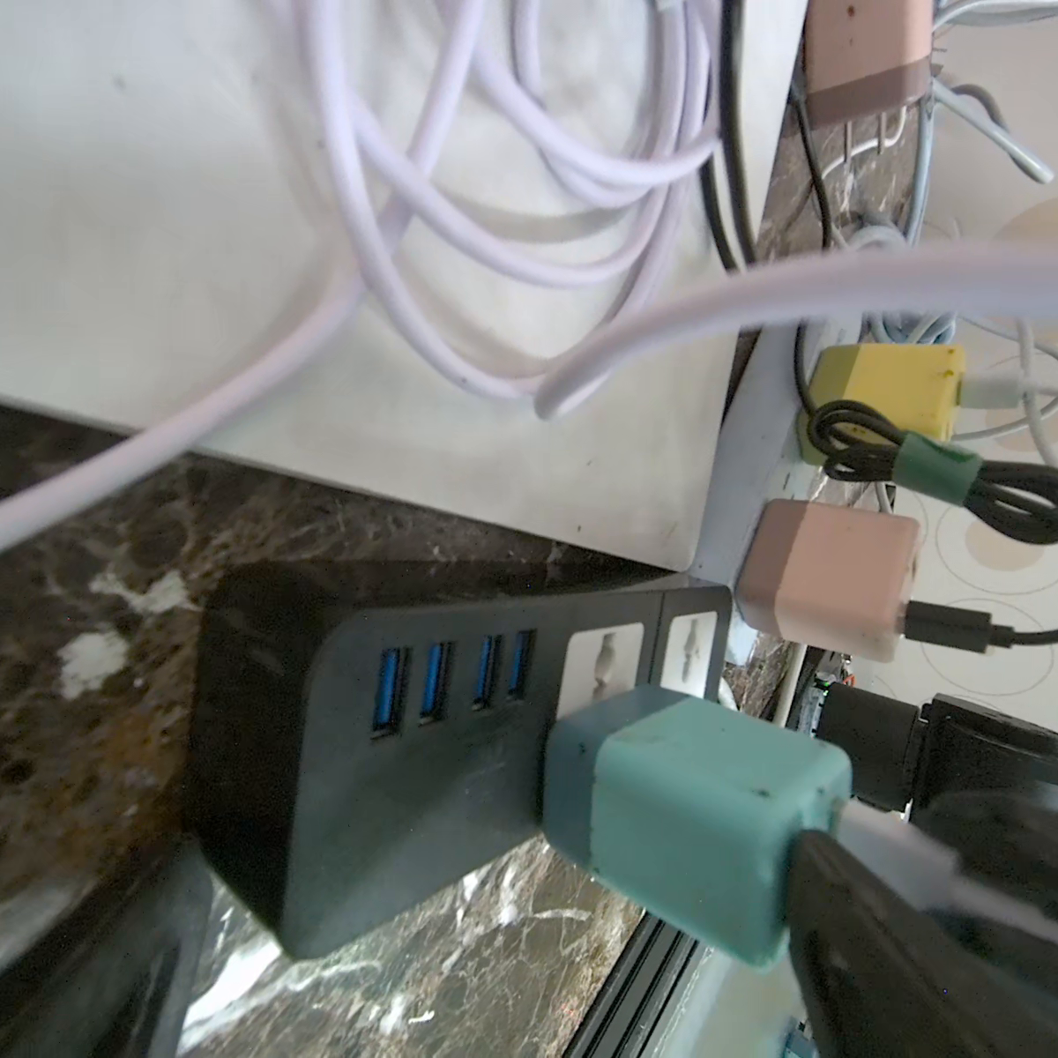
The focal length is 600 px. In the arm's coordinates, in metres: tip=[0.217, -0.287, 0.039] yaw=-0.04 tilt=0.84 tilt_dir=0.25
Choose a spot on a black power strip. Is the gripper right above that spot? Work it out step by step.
Black power strip: pixel (380, 779)
Spot straight below the gripper: (444, 831)
Gap right in the picture ≈ -0.012 m
Gap up in the picture ≈ 0.017 m
Picture right, in the arm's axes = (cos(yaw), sin(yaw)) = (cos(-0.04), sin(-0.04)) = (0.999, -0.040)
Picture up, in the arm's axes = (-sin(yaw), cos(yaw)) = (0.040, 0.999)
Move = gap right × picture right + gap up × picture up = -0.012 × (0.999, -0.040) + 0.017 × (0.040, 0.999) = (-0.011, 0.017) m
Goal = tip + move = (0.217, -0.287) + (-0.011, 0.017) = (0.206, -0.270) m
Length of the move = √((-0.011)² + 0.017²) = 0.02025 m
Lined up (within 0.02 m)? 0.02025 ≥ 0.02, so no
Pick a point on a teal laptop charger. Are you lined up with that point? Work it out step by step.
Teal laptop charger: pixel (691, 824)
Spot straight below the gripper: (444, 831)
Gap right in the picture ≈ 0.026 m
Gap up in the picture ≈ 0.004 m
Picture right, in the arm's axes = (cos(yaw), sin(yaw)) = (cos(-0.04), sin(-0.04)) = (0.999, -0.040)
Picture up, in the arm's axes = (-sin(yaw), cos(yaw)) = (0.040, 0.999)
Move = gap right × picture right + gap up × picture up = 0.026 × (0.999, -0.040) + 0.004 × (0.040, 0.999) = (0.026, 0.003) m
Goal = tip + move = (0.217, -0.287) + (0.026, 0.003) = (0.243, -0.284) m
Length of the move = √(0.026² + 0.003²) = 0.026 m
Lined up (within 0.02 m)? 0.026 ≥ 0.02, so no
